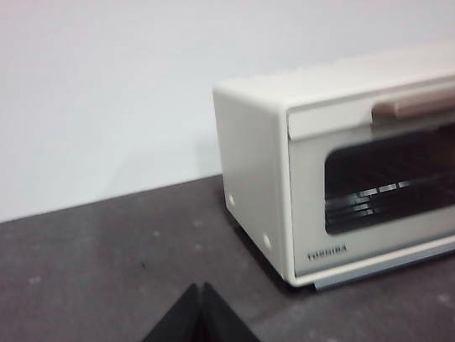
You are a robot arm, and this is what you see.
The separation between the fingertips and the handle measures 10 inches.
